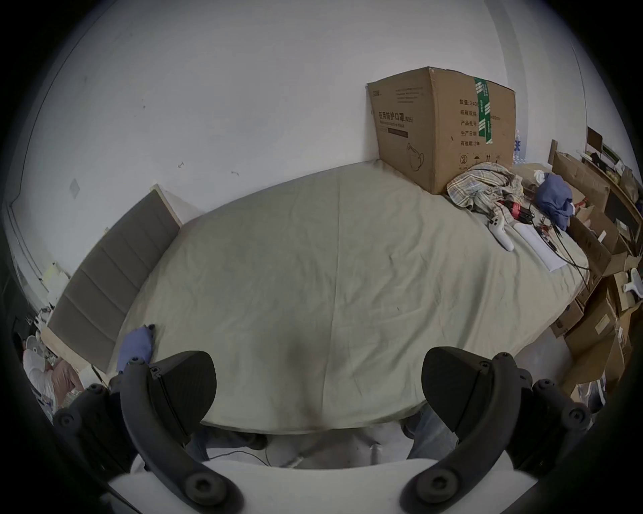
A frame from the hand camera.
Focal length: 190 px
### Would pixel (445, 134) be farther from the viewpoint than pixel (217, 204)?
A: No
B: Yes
A

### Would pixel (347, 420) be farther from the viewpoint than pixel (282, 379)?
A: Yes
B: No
B

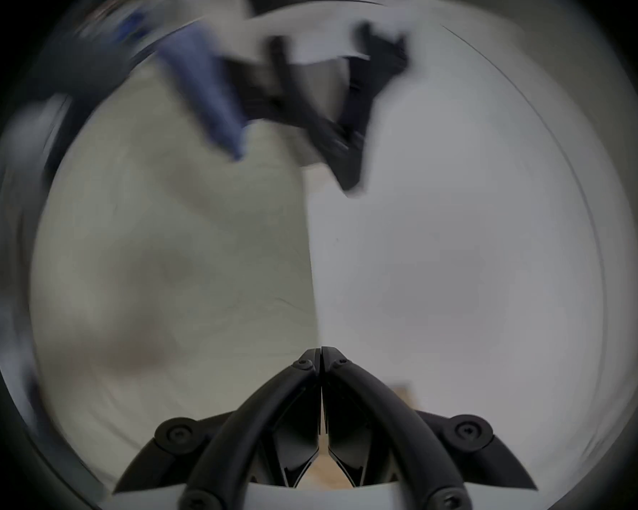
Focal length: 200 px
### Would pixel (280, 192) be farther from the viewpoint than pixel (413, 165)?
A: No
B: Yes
A

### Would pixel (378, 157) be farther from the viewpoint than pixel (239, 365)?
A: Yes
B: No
A

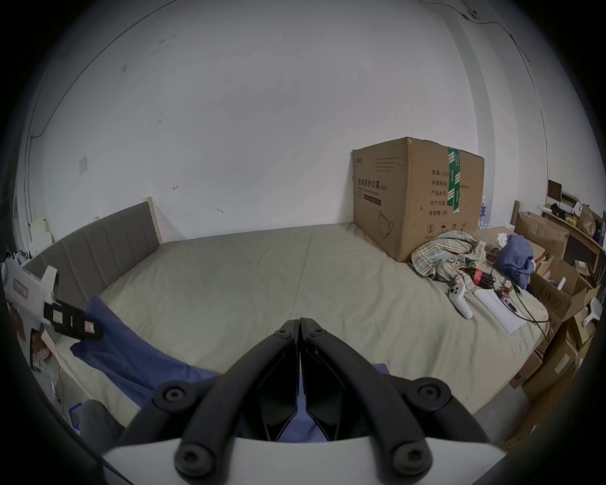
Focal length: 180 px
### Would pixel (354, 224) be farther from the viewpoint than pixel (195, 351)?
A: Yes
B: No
A

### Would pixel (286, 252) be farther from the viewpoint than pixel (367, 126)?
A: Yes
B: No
B

